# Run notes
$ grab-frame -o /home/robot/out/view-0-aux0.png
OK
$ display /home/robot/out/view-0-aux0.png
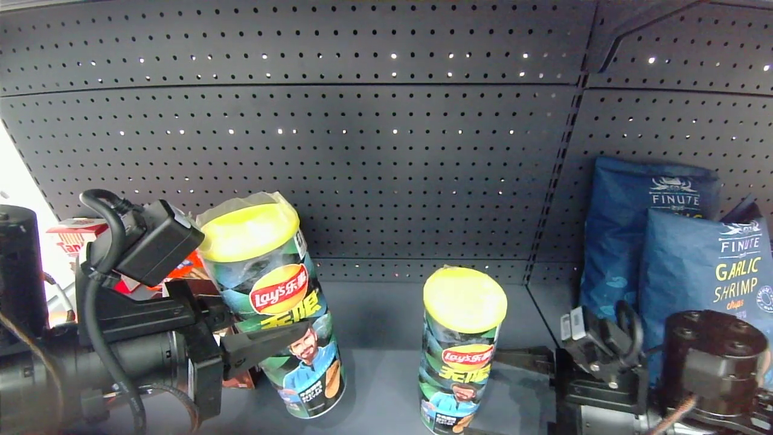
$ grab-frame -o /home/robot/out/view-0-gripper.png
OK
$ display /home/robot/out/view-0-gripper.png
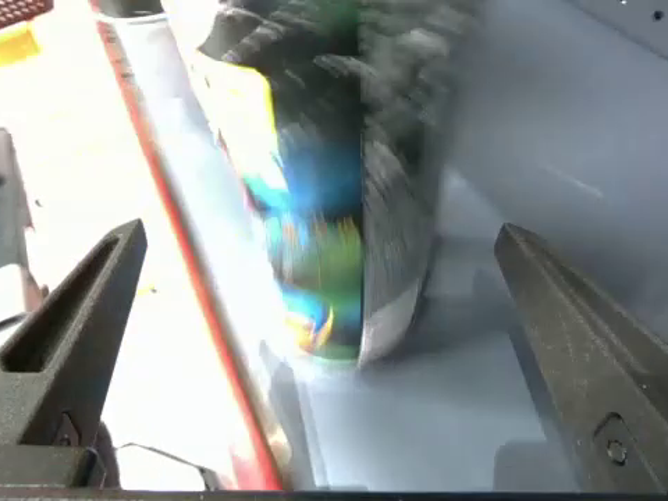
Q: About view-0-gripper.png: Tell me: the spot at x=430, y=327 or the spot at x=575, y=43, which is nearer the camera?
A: spot at x=430, y=327
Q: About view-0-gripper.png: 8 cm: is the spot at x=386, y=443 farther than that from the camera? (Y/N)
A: Y.
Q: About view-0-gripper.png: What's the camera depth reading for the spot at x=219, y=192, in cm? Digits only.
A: 22.9
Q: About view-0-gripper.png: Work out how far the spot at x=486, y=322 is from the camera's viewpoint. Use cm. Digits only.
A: 19.9
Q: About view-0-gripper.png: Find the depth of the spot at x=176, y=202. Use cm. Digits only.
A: 22.5
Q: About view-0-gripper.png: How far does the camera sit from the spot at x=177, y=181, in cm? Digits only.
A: 23.2
